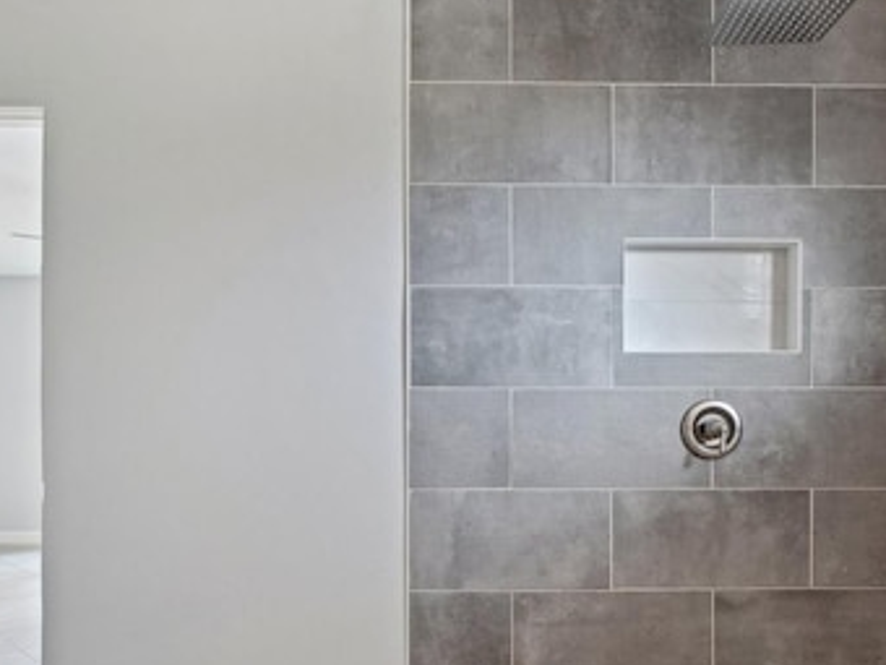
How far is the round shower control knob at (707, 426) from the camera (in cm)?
202.1
